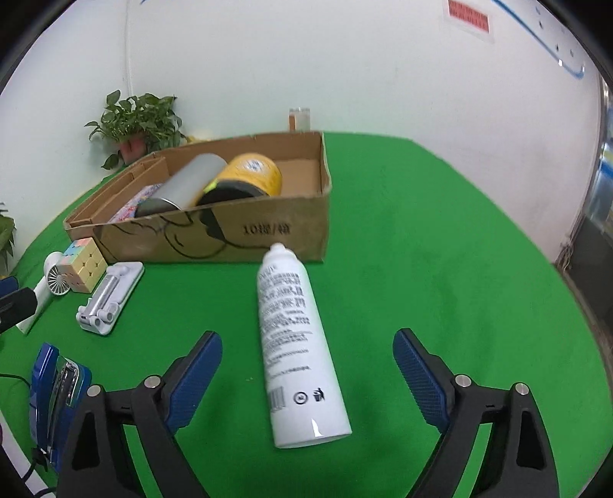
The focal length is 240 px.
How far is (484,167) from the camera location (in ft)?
2.950

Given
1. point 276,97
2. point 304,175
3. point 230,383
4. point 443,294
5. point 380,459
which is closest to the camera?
point 380,459

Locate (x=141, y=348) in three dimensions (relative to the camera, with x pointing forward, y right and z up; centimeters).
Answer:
(17.2, -15.7, -7.8)

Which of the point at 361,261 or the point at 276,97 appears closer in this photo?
the point at 361,261

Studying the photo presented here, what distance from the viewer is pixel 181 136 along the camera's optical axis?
0.853m

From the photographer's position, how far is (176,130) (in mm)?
821

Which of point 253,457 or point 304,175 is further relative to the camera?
point 304,175

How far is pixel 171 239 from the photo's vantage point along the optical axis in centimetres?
23.9

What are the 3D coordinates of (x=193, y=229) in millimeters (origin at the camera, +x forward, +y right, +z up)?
(232, -125, 39)

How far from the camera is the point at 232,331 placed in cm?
19.4

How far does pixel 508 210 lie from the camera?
1.037 m

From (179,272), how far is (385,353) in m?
0.234

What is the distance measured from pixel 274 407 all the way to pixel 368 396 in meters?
0.070

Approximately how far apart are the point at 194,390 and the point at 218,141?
1.767 ft

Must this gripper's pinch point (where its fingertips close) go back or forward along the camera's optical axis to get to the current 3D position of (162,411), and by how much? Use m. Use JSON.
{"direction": "back", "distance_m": 0.075}

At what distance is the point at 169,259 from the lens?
25.9 centimetres

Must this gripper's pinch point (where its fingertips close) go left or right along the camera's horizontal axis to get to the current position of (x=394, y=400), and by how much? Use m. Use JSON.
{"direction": "right", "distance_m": 0.061}

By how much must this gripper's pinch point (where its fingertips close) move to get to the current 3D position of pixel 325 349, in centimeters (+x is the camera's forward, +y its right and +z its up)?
(2.4, 1.0, -2.0)

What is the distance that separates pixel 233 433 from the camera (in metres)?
0.129

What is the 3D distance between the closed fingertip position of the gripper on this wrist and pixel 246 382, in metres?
0.077

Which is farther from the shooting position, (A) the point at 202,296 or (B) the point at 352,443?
(A) the point at 202,296

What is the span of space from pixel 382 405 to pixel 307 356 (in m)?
0.070

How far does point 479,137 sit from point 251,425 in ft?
4.329

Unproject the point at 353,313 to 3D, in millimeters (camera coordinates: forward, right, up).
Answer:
(208, 40, -43)

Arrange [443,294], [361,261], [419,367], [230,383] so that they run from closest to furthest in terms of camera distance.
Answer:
[419,367], [230,383], [443,294], [361,261]

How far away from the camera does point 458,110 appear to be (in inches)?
28.91

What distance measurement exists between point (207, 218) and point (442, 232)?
31.4cm
